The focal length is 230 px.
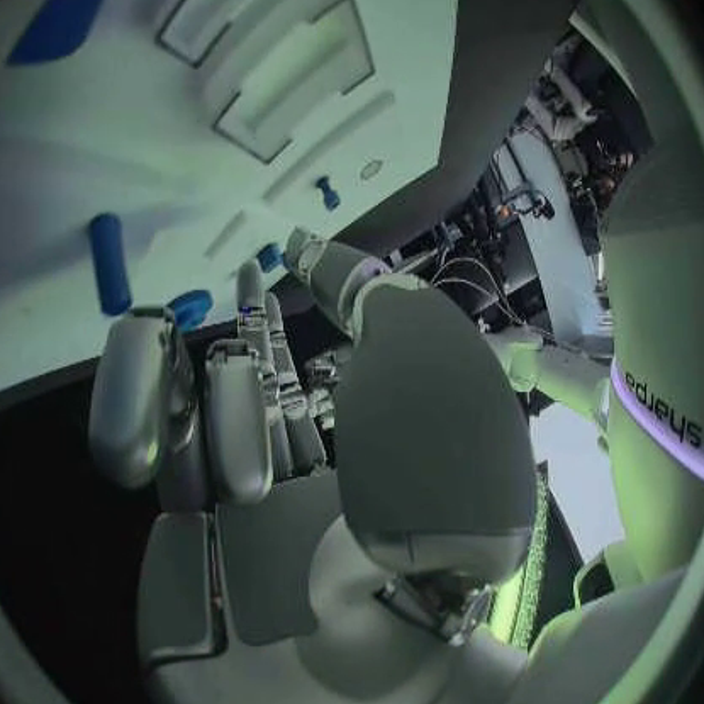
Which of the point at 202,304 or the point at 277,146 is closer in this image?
the point at 277,146

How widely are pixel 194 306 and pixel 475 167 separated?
0.46 m

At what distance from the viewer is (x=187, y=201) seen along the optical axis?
10.1cm

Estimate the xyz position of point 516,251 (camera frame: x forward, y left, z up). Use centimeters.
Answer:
(132.9, -118.5, 55.2)

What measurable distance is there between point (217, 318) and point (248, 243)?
17.7 cm

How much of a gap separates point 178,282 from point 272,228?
3.83 inches

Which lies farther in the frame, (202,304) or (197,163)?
(202,304)

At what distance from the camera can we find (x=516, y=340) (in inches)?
17.01

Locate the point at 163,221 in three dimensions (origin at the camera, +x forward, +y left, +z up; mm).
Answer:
(100, 115, 64)

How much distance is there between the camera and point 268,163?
9.6cm

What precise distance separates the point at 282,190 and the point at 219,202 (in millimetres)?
47

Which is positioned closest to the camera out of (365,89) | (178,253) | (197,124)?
(197,124)

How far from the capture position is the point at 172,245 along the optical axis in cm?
12.2

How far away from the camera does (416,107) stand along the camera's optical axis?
13.1cm

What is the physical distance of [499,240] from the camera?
542 millimetres

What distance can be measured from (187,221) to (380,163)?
16.7 cm

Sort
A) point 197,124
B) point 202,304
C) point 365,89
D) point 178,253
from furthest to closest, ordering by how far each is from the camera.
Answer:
point 202,304 > point 178,253 > point 365,89 > point 197,124

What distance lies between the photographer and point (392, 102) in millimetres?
117

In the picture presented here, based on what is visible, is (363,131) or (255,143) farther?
(363,131)

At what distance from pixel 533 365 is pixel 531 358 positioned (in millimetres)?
13

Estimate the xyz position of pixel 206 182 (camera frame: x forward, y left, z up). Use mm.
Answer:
(99, 83, 79)

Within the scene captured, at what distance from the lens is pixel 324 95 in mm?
78

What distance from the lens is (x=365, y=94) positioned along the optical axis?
10.2 cm
